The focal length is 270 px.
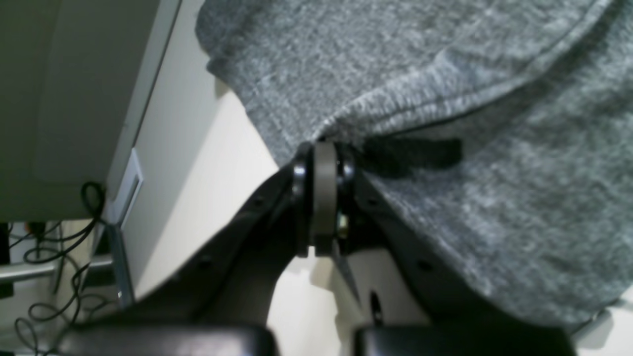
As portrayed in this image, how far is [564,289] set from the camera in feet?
0.293

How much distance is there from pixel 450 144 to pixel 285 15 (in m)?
0.153

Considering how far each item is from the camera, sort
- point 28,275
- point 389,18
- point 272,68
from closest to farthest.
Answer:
point 389,18 < point 272,68 < point 28,275

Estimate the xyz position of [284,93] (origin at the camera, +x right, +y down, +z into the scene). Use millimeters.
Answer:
(-27, -63, 192)

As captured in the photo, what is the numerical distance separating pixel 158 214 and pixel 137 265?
10.6 centimetres

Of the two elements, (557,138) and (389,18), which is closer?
(557,138)

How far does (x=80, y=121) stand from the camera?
0.401 metres

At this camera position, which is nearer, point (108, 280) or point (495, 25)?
point (495, 25)

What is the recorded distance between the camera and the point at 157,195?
347 millimetres

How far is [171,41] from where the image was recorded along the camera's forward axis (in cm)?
33.4

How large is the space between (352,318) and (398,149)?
92 mm

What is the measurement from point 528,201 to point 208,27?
293mm

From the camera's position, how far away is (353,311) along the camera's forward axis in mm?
143

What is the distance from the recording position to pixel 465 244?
0.111 metres

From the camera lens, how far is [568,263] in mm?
88

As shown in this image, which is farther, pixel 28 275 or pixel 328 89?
pixel 28 275

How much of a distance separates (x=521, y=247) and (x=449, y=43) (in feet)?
0.292

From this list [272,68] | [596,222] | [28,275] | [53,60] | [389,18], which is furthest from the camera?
[28,275]

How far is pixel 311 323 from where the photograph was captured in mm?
162

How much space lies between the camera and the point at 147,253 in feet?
1.185

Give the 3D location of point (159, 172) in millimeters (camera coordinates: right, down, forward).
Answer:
(-207, -11, 343)

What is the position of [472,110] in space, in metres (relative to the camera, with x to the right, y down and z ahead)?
(0.058, -0.027, 0.102)

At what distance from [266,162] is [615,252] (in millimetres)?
181
